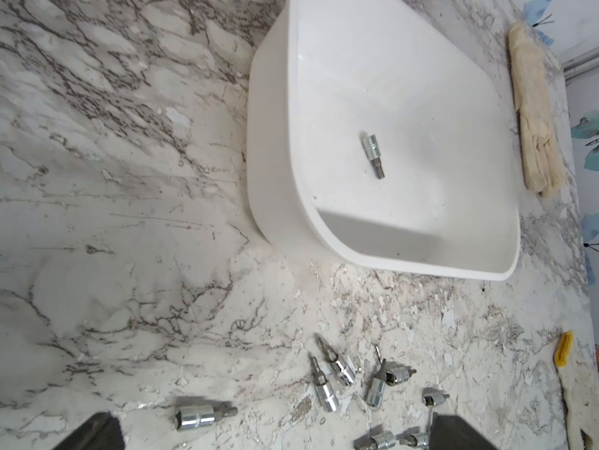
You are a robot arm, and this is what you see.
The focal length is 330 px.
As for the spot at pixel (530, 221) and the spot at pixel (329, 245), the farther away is the spot at pixel (530, 221).
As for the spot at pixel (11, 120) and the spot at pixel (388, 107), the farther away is the spot at pixel (388, 107).
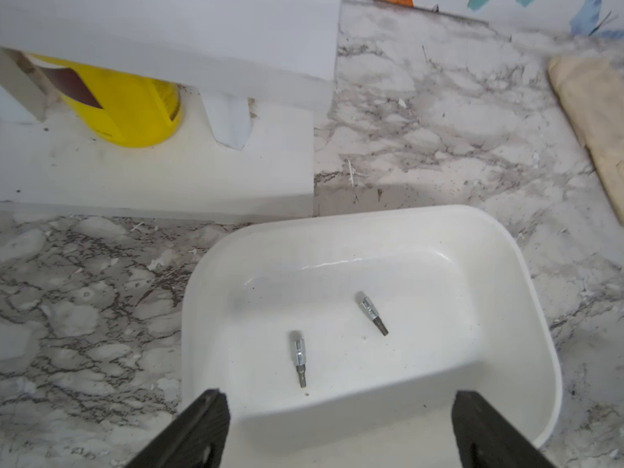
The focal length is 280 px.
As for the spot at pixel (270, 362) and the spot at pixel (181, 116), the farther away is the spot at pixel (181, 116).
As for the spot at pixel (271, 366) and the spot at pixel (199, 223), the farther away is the spot at pixel (199, 223).
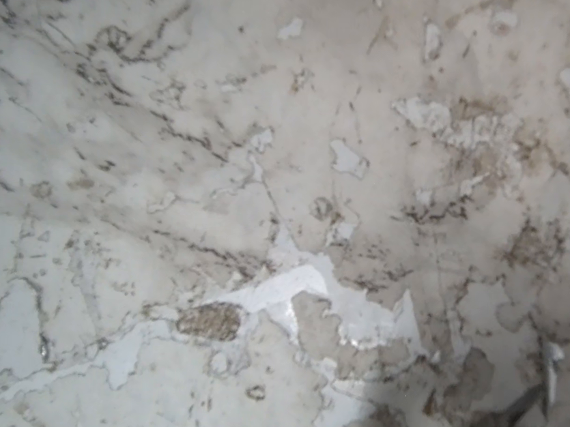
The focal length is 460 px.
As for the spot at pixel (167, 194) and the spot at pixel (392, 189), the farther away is the spot at pixel (167, 194).
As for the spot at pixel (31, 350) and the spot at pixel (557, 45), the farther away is the spot at pixel (31, 350).
